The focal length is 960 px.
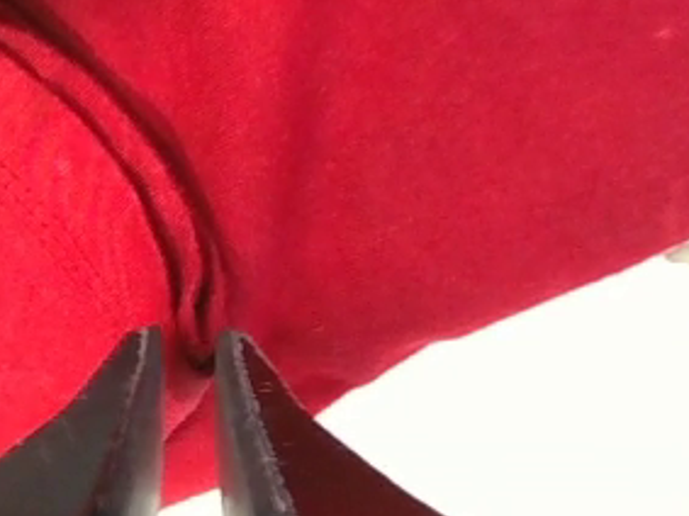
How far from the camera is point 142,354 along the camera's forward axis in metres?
0.130

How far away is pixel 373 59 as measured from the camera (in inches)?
6.03

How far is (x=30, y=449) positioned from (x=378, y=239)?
84 mm

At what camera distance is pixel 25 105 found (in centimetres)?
15.5

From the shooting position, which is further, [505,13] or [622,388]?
[622,388]

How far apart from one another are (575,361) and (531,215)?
0.099ft

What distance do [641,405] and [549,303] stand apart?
2.5 cm

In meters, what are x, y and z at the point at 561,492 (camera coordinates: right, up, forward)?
(0.039, -0.043, 0.186)

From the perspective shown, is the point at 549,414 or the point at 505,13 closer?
the point at 505,13

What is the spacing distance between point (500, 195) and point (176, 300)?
0.186 feet

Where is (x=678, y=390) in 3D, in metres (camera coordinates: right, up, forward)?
(0.056, -0.023, 0.175)

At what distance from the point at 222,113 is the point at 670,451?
9.9 centimetres

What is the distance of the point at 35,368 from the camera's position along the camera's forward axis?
0.179 meters

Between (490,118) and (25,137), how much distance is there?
0.077m

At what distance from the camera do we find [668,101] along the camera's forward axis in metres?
0.153

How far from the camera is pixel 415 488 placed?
0.622 feet

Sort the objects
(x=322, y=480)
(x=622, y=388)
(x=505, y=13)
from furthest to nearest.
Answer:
(x=622, y=388)
(x=505, y=13)
(x=322, y=480)

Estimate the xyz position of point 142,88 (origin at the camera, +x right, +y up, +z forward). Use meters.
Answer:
(-0.034, 0.028, 0.156)

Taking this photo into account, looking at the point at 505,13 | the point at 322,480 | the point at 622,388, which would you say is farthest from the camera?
the point at 622,388

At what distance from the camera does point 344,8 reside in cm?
15.0

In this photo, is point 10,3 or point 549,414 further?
point 549,414

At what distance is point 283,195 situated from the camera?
16.3 centimetres

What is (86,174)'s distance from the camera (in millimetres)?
158
